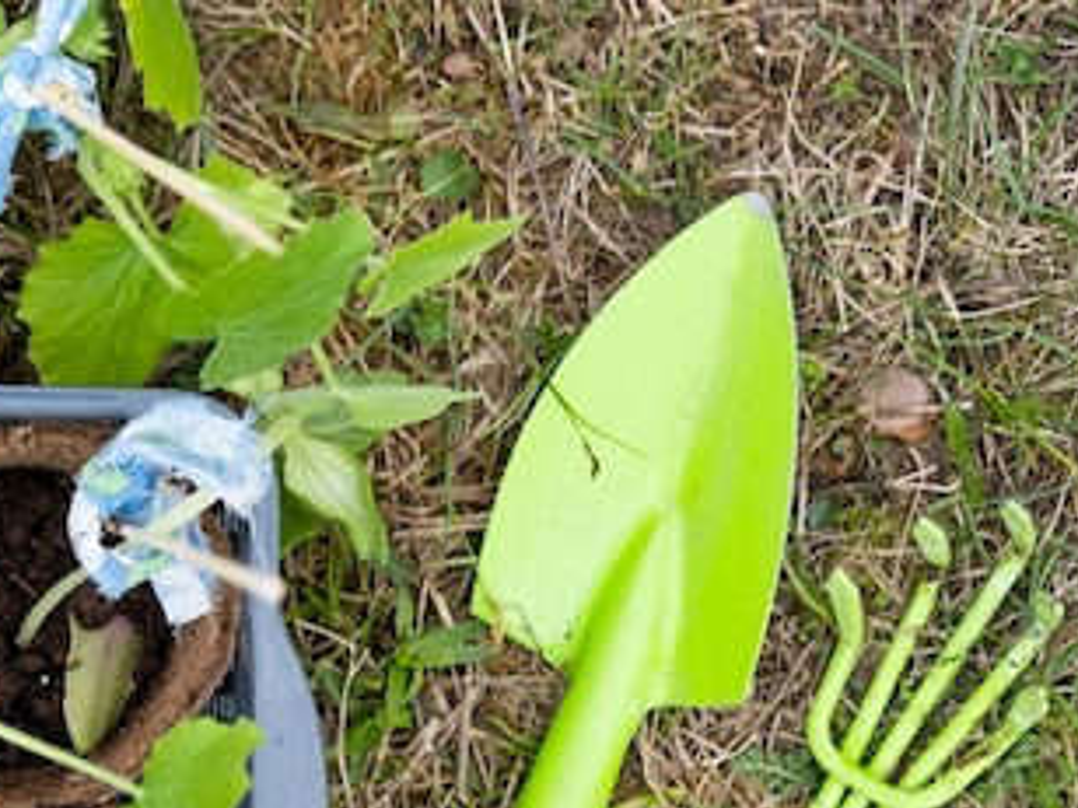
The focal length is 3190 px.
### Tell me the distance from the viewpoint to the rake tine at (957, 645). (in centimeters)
74.2 centimeters

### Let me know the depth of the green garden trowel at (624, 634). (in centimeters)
72.7 centimeters

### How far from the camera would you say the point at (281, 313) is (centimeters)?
58.1 centimeters

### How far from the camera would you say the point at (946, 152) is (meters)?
0.754 meters

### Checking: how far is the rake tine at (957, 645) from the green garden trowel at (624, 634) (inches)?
3.2 inches

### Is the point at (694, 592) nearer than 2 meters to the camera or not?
Yes

